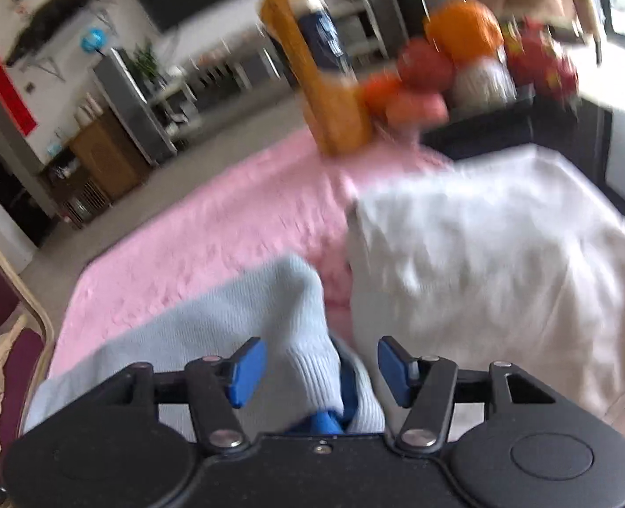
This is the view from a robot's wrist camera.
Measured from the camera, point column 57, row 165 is 1848 mm away.
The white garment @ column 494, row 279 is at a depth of 161 mm.
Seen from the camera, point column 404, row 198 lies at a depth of 235 mm.
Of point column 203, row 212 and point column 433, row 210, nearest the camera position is point column 433, row 210.
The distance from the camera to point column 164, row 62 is 1874 mm.
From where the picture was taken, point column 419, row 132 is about 382 mm away.
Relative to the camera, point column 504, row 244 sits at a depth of 169 mm.
